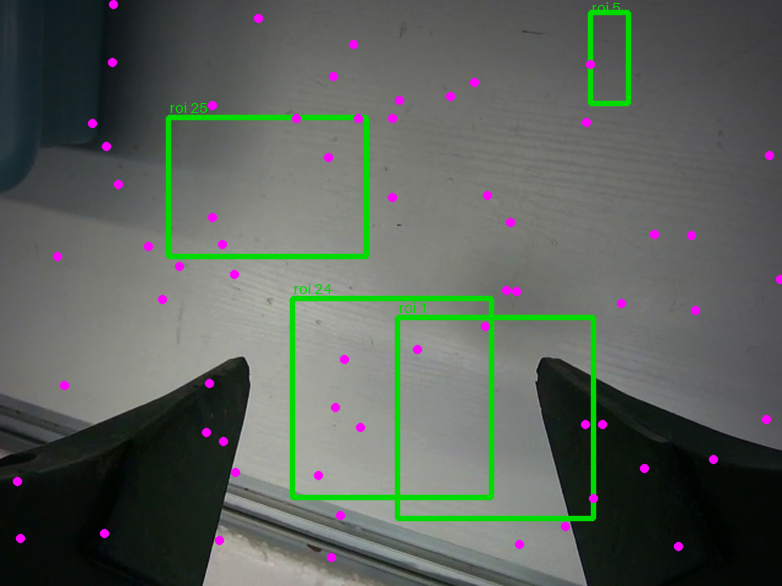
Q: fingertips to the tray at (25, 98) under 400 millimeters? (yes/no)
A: yes
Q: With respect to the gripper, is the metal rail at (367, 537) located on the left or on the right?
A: left
